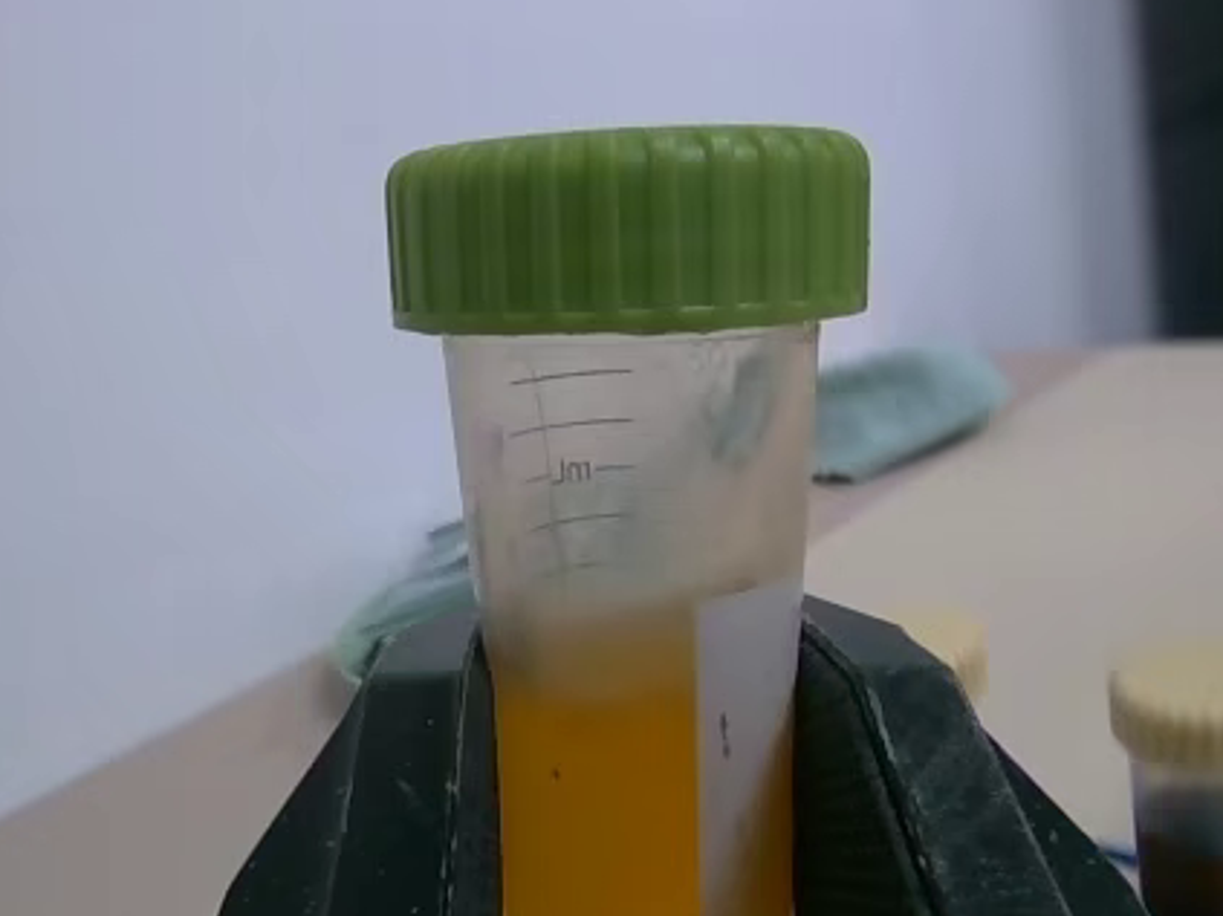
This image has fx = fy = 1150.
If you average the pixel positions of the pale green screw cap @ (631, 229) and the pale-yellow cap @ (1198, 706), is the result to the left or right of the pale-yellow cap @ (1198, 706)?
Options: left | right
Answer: left
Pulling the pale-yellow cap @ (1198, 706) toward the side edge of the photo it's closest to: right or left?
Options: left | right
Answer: right
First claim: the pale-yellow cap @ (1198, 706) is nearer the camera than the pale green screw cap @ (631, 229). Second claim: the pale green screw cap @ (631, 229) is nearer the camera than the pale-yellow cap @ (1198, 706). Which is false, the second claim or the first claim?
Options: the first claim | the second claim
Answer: the first claim
